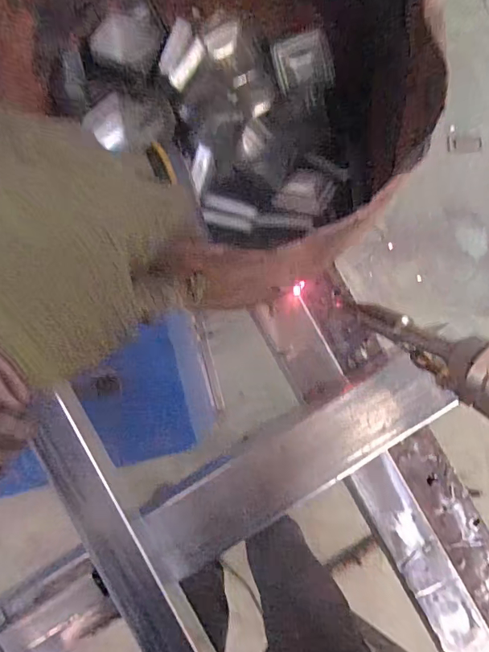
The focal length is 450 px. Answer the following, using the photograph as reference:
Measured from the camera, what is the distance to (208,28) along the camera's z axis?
1.232 feet

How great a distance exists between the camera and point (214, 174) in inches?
13.13

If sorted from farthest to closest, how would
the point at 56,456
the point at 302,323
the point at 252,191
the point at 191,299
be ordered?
the point at 302,323 → the point at 252,191 → the point at 56,456 → the point at 191,299

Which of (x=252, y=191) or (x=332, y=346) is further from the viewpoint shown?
(x=332, y=346)

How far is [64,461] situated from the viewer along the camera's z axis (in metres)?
0.28

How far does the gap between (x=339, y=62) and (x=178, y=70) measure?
0.411ft

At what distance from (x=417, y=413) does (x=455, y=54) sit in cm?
118.5

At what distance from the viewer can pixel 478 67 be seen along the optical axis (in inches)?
45.48

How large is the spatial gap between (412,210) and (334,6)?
0.88 m

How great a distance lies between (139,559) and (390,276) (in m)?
1.00

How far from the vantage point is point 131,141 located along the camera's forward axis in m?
0.31

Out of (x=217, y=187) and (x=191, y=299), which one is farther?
(x=217, y=187)

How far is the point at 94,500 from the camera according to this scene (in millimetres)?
279

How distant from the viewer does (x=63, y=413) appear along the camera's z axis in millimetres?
283

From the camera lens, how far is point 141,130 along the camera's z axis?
1.042ft

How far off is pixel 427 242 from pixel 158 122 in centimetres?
95.9

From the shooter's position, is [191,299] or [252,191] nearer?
[191,299]

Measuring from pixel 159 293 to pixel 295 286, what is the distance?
0.525 ft

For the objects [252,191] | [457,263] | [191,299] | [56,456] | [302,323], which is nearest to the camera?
[191,299]

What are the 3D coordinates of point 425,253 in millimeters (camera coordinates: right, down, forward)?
(451, -181, 1131)

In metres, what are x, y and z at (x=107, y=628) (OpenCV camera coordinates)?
(-0.100, 0.221, 0.331)

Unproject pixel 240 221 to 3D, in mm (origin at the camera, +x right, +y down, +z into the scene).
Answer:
(-3, -76, 328)

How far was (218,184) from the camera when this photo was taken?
332 mm
